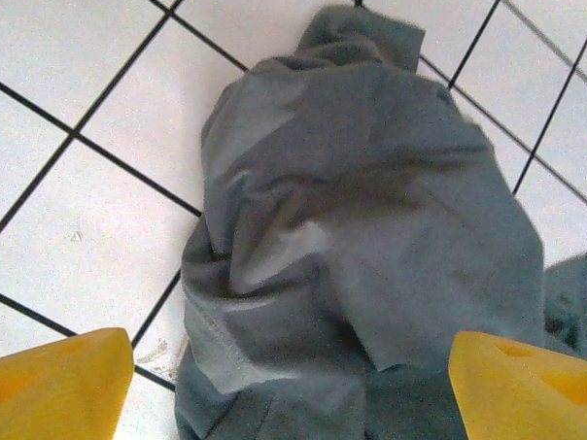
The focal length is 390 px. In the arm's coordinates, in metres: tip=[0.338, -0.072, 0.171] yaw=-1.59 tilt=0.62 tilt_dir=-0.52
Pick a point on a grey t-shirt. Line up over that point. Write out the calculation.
Grey t-shirt: pixel (365, 217)
Where the gripper would land: (214, 284)
Error right in the picture ≈ 0.078 m
Error up in the picture ≈ 0.038 m
Picture right, in the arm's axes = (cos(yaw), sin(yaw)) = (cos(-1.59), sin(-1.59)) = (-0.019, -1.000)
Picture up, in the arm's axes = (-sin(yaw), cos(yaw)) = (1.000, -0.019)
Move = error right × picture right + error up × picture up = 0.078 × (-0.019, -1.000) + 0.038 × (1.000, -0.019) = (0.037, -0.079) m
Goal = tip + move = (0.338, -0.072) + (0.037, -0.079) = (0.375, -0.151) m
Distance to move = √(0.037² + (-0.079)²) = 0.087 m
Lined up to begin with (within 0.02 m)? 0.087 ≥ 0.02, so no
